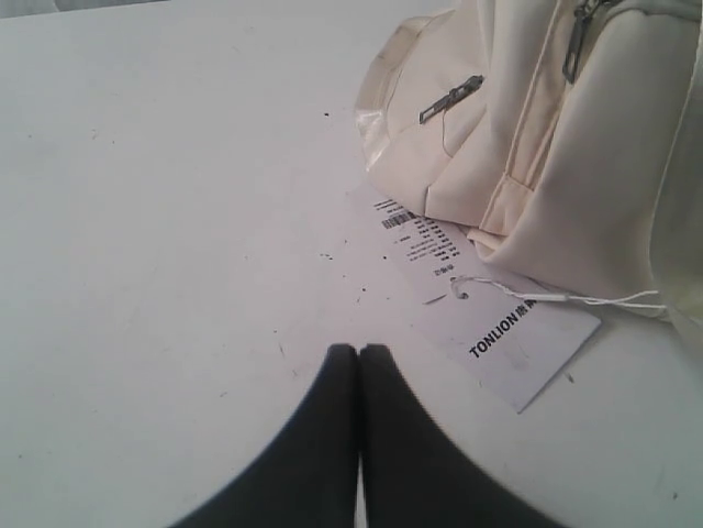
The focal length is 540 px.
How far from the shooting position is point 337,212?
1.096 feet

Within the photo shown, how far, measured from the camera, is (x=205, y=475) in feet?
0.709

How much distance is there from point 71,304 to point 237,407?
121mm

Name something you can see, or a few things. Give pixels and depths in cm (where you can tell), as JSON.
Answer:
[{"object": "white paper label", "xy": [516, 341], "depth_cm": 25.1}, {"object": "thin string", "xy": [571, 297]}]

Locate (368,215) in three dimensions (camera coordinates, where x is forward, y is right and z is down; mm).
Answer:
(330, 11, -15)

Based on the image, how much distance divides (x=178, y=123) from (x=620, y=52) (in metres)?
0.347

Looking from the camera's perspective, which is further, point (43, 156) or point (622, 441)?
point (43, 156)

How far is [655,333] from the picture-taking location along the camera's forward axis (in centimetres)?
25.0

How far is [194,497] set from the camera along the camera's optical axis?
0.689ft

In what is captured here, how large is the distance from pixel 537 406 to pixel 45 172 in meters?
0.364

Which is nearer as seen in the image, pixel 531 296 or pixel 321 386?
pixel 321 386

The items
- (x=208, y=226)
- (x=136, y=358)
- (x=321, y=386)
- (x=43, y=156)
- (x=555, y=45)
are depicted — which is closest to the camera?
(x=321, y=386)

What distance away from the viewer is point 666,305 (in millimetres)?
209

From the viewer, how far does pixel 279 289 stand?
28.9 cm

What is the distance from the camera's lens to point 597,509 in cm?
19.6

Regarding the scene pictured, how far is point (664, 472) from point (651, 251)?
0.083 metres

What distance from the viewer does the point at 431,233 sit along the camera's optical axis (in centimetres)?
31.2

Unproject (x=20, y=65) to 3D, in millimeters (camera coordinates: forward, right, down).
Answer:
(555, -335, -176)
